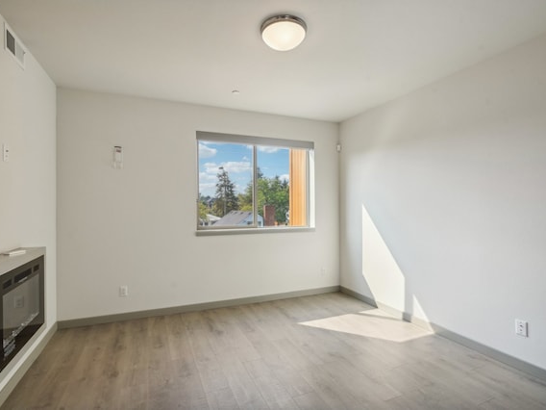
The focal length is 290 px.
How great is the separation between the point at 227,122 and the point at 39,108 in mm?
2005

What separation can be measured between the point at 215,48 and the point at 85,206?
2237 mm

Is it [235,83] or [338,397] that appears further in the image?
[235,83]

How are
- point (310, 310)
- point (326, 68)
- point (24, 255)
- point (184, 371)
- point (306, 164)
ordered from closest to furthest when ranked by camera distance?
point (24, 255), point (184, 371), point (326, 68), point (310, 310), point (306, 164)

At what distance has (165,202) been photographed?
11.5 ft

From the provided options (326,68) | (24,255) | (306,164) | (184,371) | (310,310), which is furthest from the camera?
(306,164)

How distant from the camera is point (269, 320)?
337 centimetres

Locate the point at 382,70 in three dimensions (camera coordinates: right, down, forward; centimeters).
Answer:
(106, -131, 285)

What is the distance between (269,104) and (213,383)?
3.12 metres

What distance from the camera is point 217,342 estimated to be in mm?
2827

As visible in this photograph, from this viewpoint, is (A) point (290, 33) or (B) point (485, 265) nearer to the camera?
(A) point (290, 33)

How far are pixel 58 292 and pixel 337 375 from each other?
297cm

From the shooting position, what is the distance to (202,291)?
3.68 meters

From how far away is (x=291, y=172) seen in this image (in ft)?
14.7

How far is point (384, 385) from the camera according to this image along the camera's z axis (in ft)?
7.15

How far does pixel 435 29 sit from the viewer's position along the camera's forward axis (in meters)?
2.19

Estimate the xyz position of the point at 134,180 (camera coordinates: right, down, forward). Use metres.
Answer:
(-1.66, -0.29, 3.35)

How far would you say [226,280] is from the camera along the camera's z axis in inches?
150

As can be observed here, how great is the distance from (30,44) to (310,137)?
336cm

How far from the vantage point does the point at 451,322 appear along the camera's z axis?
2.95m

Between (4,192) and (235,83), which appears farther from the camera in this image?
(235,83)

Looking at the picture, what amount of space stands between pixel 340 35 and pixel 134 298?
11.3 feet

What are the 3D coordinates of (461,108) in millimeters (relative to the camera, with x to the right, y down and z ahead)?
(1825, -937, 2851)
